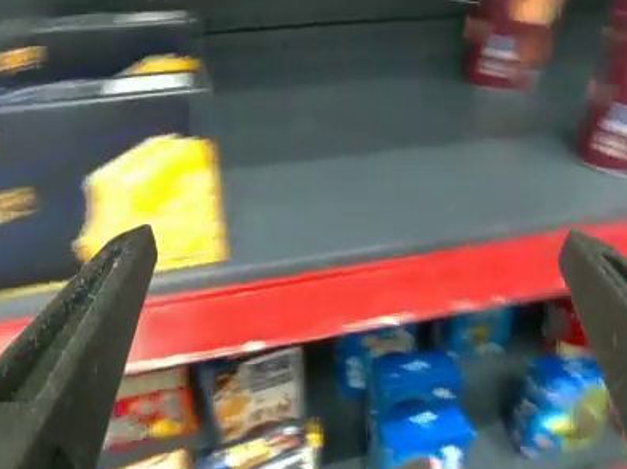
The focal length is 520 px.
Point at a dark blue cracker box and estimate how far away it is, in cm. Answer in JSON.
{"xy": [10, 174], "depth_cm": 25.2}
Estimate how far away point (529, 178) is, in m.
0.390
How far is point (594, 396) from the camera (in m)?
0.625
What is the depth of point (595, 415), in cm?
64.8
